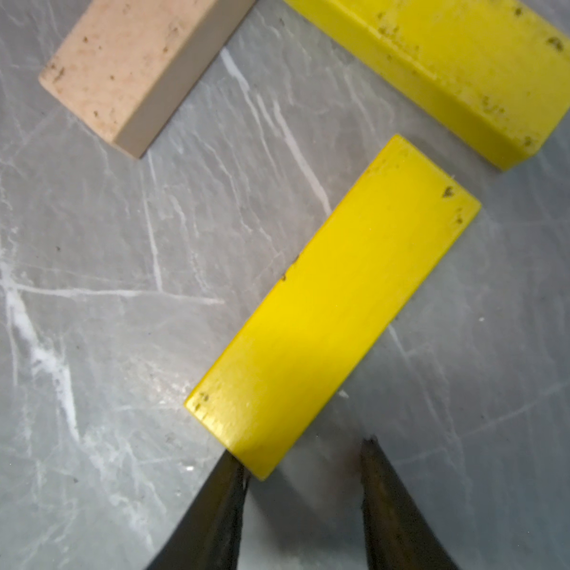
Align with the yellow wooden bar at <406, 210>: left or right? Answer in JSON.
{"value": "right"}
